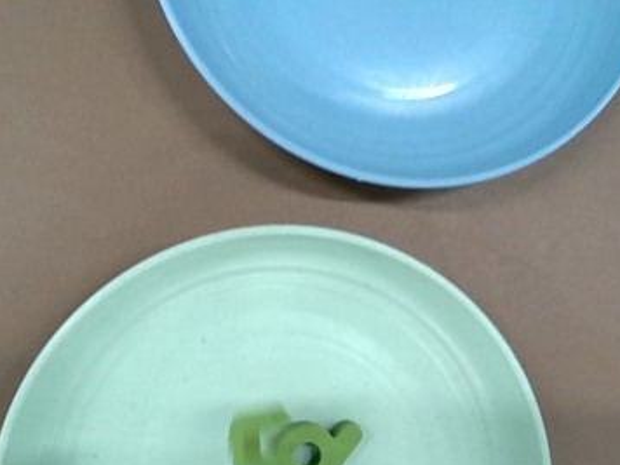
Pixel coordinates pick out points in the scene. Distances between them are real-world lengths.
* **straight-line distance the spot at pixel (493, 61) to the spot at pixel (606, 354):** 0.130 m
* **depth at the spot at pixel (537, 208):** 0.280 m
* **d(the spot at pixel (363, 274), the spot at pixel (518, 338)):** 0.075 m
* **distance from the spot at pixel (234, 464) to the spot at pixel (276, 394):** 0.030 m
* **the spot at pixel (276, 394) depth:** 0.252 m
* **camera-to-spot at pixel (363, 274) distance:** 0.251 m
